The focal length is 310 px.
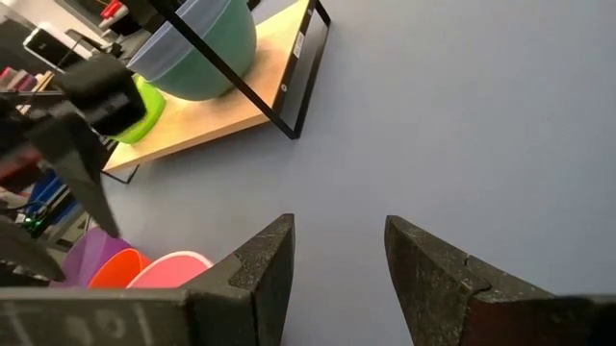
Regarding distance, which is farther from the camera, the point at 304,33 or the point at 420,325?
the point at 304,33

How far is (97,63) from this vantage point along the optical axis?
0.223 meters

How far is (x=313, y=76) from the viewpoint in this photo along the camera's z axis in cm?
36.7

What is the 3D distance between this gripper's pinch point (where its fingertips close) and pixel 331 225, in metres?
0.138

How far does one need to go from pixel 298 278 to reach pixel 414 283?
0.554 ft

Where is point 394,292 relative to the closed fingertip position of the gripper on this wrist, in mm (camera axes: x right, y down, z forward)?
(41, 54, 83)

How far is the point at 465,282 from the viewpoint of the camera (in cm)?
6.0

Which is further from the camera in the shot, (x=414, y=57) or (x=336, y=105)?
(x=336, y=105)

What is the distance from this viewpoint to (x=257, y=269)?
0.221 feet

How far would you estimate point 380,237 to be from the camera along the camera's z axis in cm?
21.5

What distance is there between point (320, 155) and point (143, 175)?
1.268ft

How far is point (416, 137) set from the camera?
0.239 metres

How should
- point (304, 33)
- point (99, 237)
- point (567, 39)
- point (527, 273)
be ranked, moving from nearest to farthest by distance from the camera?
point (527, 273), point (567, 39), point (304, 33), point (99, 237)

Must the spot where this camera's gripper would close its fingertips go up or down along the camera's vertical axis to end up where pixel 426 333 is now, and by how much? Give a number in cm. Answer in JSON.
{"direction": "down", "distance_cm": 2.1}

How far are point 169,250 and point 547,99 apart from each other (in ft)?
1.265

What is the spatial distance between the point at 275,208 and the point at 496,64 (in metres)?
0.216

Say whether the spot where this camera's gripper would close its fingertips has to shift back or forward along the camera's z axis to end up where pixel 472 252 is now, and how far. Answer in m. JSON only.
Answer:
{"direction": "forward", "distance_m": 0.068}

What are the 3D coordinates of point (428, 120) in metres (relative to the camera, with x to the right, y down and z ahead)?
(0.091, -0.043, 0.240)

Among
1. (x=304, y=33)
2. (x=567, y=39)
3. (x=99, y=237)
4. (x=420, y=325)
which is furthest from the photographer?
(x=99, y=237)

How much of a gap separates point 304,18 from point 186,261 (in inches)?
11.59

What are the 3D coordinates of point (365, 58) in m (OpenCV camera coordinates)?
(0.057, -0.125, 0.329)

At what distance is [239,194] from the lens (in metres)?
0.338

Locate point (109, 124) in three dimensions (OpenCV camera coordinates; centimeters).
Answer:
(-15.1, -3.8, 22.8)

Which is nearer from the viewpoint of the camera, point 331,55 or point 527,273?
point 527,273

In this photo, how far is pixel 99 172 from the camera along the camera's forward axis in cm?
21.7

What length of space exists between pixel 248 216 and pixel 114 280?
202 millimetres

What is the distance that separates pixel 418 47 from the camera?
0.288m
